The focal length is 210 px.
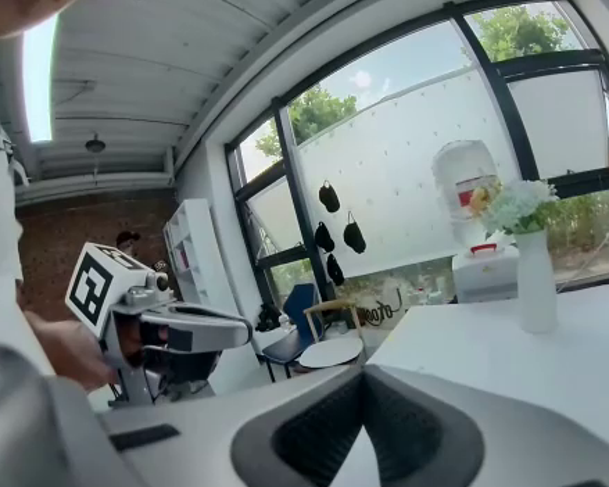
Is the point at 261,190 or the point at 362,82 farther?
the point at 261,190

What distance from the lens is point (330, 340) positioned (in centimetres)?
134.8

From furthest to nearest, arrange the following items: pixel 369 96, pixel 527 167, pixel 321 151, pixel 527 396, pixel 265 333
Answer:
pixel 265 333 → pixel 321 151 → pixel 369 96 → pixel 527 167 → pixel 527 396

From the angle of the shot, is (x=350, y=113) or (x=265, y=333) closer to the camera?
(x=350, y=113)

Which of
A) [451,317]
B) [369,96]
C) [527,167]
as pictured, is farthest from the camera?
[369,96]

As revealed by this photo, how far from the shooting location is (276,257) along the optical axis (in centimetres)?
223.4

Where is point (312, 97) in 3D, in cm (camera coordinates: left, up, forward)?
(-1.6, 135.5, 177.9)

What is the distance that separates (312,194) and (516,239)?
167.3 cm

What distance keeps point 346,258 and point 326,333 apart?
0.64 m

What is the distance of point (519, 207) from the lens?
24.7cm

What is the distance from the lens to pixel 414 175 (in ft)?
4.24

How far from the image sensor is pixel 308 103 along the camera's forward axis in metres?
1.82

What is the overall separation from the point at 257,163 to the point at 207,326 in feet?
7.95

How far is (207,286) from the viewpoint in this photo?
2.05 meters

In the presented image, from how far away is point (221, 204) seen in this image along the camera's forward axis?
2378mm

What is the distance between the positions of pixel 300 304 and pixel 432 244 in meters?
1.12

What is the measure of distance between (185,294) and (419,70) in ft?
11.36

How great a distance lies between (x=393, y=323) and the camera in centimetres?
125.5

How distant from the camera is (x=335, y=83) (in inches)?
63.54

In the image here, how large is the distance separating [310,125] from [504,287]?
1.94 metres

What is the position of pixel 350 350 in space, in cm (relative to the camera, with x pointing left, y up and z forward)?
(-25.0, -63.7, 112.7)

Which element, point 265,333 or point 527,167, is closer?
point 527,167

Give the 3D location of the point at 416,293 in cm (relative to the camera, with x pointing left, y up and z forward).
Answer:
(-74.3, -33.5, 123.2)
